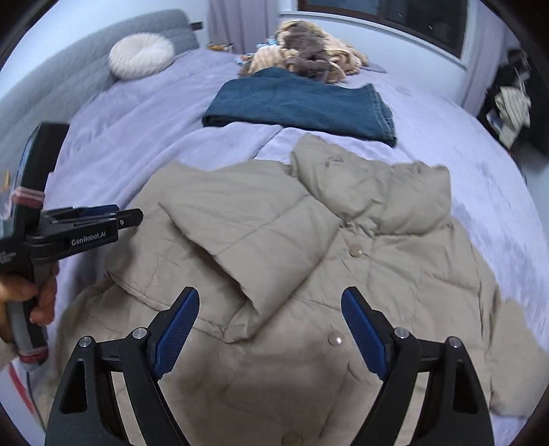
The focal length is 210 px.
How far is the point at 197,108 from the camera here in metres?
0.47

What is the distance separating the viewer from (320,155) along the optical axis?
0.28 metres

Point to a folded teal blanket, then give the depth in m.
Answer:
(298, 102), 0.437 m

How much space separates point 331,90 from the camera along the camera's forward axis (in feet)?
1.51

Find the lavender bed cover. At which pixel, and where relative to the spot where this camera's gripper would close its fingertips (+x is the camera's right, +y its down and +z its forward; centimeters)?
(144,124), offset (-33.7, -33.2, 31.2)

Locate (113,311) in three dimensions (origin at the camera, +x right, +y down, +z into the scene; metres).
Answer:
(-0.181, 0.092, 0.184)

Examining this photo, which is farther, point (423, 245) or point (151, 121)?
point (151, 121)

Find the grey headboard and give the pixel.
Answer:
[69, 69]

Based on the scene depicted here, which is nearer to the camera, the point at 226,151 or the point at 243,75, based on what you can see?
the point at 226,151

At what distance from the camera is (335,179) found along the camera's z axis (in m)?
0.27

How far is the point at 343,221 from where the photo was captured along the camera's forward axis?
24.8cm

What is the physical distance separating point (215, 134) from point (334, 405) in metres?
0.47

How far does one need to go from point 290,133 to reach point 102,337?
468mm

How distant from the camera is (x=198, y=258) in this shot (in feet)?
0.70

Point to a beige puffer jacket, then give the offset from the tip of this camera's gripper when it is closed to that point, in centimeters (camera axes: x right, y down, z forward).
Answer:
(360, 260), offset (10.1, -0.6, 8.8)

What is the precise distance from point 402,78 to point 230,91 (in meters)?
1.09

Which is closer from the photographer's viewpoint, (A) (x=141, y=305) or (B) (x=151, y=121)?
(A) (x=141, y=305)

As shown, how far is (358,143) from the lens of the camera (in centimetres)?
38.1

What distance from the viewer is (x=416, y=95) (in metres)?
0.65

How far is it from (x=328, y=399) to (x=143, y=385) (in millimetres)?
163

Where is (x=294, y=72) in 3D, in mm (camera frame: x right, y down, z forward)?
(80, -490, 500)

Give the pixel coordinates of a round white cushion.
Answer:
(140, 57)
